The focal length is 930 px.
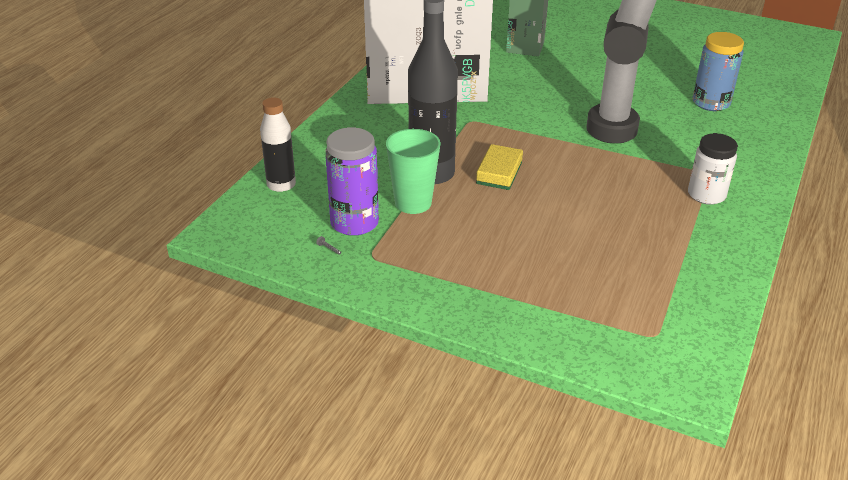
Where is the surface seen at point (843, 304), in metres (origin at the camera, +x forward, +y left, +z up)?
(2.638, -1.189, -0.183)

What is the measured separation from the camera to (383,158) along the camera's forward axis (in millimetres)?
1566

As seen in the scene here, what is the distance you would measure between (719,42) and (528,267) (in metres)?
0.602

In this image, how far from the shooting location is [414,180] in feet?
4.567

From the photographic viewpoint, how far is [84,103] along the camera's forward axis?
3.486m

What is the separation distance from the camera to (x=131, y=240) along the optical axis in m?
2.846

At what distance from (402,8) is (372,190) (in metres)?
0.399

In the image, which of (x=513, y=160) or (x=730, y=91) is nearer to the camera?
(x=513, y=160)

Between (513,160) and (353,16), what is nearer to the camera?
(513,160)

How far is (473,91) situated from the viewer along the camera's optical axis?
66.93 inches

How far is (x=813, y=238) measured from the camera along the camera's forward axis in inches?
113.10

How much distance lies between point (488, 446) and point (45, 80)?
241.3cm

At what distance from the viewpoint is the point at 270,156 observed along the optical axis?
1449 millimetres

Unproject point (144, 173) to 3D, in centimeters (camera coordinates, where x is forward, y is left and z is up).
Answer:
(312.8, 94.0, 22.4)

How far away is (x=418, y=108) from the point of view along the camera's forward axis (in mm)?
1422

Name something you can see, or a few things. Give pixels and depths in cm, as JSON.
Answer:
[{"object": "cup", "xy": [413, 170], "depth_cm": 137.8}]

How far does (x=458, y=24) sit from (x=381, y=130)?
0.745 feet

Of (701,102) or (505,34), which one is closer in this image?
(701,102)
